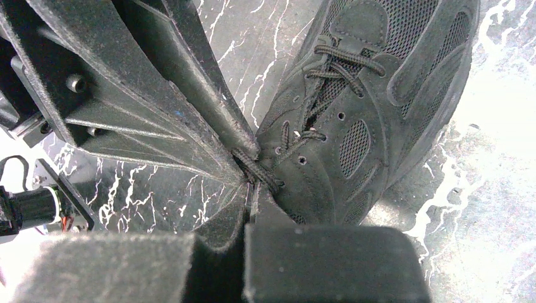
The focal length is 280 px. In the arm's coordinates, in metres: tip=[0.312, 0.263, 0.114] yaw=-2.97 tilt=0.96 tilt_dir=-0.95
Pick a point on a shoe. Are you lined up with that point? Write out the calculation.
Shoe: at (373, 83)
Where the gripper would land if lowered straight down: (318, 170)
Error right in the image ≈ 0.056 m
Error up in the image ≈ 0.053 m
Image right, in the arm's axes = (cos(yaw), sin(yaw)) = (cos(-2.97), sin(-2.97)) = (-0.985, -0.171)
Image up, in the arm's axes = (-sin(yaw), cos(yaw)) = (0.171, -0.985)
Move = error right * image right + error up * image up = 0.056 * (-0.985, -0.171) + 0.053 * (0.171, -0.985) = (-0.046, -0.062) m
Goal = tip + move = (0.312, 0.263) + (-0.046, -0.062) = (0.266, 0.201) m
Distance to move = sqrt((-0.046)^2 + (-0.062)^2) = 0.077 m
Lined up (within 0.02 m)? 0.077 >= 0.02, so no
